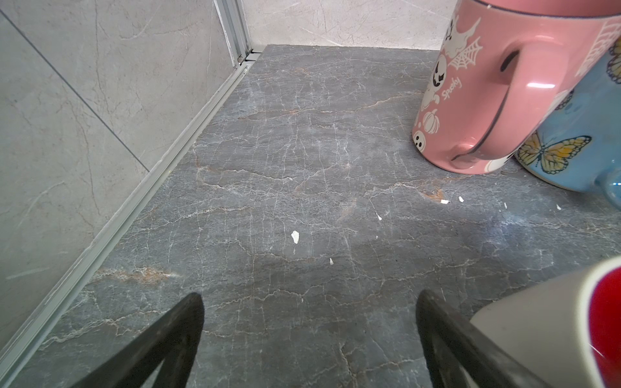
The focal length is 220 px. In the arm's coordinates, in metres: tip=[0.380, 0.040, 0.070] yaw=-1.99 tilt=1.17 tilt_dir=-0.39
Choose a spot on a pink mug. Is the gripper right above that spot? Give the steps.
Pink mug: pixel (487, 94)
Where the gripper would land: (315, 332)
Error right in the image ≈ 0.117 m
Error up in the image ≈ 0.108 m
Image right, in the arm's axes = (cos(yaw), sin(yaw)) = (cos(-1.99), sin(-1.99)) = (-0.407, -0.913)
Image up, in the arm's axes = (-sin(yaw), cos(yaw)) = (0.913, -0.407)
Move = error right × image right + error up × image up = 0.117 × (-0.407, -0.913) + 0.108 × (0.913, -0.407) = (0.051, -0.151) m
New position = tip + move = (0.380, 0.040) + (0.051, -0.151) = (0.431, -0.111) m
Length of the move = √(0.051² + (-0.151)²) = 0.159 m
Lined up (within 0.02 m)? 0.159 ≥ 0.02, so no
